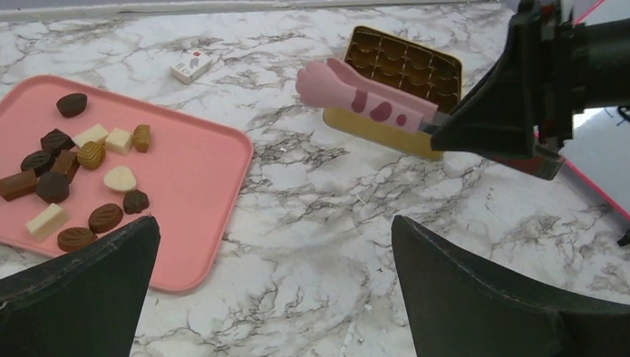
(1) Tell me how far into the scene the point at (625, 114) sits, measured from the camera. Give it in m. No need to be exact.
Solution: The range from the camera to the point at (625, 114) is 0.57 m.
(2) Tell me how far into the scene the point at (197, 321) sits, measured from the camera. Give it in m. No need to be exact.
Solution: The range from the camera to the point at (197, 321) is 0.37 m.
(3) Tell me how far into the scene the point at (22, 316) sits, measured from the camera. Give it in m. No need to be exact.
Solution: The range from the camera to the point at (22, 316) is 0.07 m.
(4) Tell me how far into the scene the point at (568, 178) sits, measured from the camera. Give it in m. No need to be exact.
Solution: The range from the camera to the point at (568, 178) is 0.61 m.
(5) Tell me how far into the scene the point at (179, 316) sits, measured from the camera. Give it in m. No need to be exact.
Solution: The range from the camera to the point at (179, 316) is 0.37 m.
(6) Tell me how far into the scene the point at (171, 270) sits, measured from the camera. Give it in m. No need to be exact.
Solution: The range from the camera to the point at (171, 270) is 0.39 m.
